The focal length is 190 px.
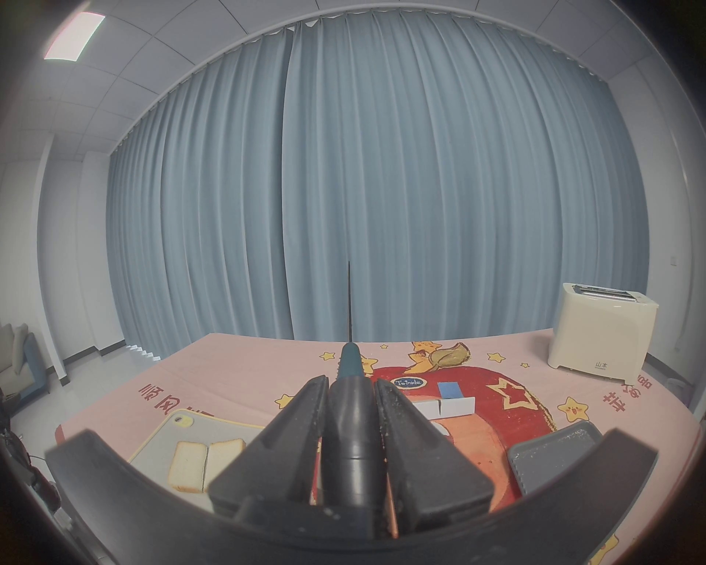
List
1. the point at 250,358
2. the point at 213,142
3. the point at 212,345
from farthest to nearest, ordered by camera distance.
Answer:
1. the point at 213,142
2. the point at 212,345
3. the point at 250,358

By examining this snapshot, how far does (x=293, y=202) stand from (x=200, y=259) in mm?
813

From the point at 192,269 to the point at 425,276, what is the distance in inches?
60.25

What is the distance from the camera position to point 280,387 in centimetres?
32.0

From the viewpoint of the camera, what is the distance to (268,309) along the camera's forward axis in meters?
1.053

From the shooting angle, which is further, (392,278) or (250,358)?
(392,278)

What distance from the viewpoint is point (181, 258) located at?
1.118 m

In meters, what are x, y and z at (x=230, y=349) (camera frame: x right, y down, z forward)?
(-0.336, 0.182, 0.453)

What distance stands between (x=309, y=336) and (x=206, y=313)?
2.753 feet

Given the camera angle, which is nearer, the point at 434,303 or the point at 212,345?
the point at 212,345

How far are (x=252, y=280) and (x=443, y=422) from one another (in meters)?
1.108

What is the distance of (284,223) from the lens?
0.901m

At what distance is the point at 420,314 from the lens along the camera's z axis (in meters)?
0.940

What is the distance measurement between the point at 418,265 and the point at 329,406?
89.5cm

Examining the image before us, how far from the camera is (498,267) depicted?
0.851m

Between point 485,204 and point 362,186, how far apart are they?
0.601m

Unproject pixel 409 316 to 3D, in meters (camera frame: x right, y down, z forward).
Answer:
(0.289, 0.171, 0.948)

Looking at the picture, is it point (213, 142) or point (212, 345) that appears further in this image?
point (213, 142)

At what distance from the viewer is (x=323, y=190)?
0.873 m

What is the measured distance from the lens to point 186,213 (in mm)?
1041

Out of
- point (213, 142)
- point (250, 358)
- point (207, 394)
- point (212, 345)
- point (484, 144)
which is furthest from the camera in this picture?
point (213, 142)

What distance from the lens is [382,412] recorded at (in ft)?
0.212

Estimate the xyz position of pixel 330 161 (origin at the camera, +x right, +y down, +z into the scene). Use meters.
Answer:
(-0.114, -0.603, 0.850)
